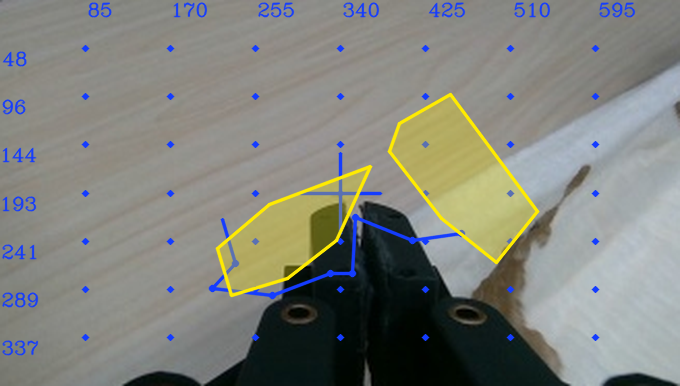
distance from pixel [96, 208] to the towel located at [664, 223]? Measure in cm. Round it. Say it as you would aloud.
Twenty-six centimetres
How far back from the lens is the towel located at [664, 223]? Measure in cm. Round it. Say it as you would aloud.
Twenty-one centimetres
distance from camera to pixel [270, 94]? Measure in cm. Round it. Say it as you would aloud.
Twenty-six centimetres
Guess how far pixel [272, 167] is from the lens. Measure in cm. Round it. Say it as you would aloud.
Twenty-two centimetres
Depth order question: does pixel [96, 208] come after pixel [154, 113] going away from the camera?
No
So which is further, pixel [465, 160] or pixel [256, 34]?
Pixel [256, 34]
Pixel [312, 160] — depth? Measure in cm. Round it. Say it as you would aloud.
Twenty-two centimetres
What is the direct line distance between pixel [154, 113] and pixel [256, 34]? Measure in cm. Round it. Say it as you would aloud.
Ten centimetres
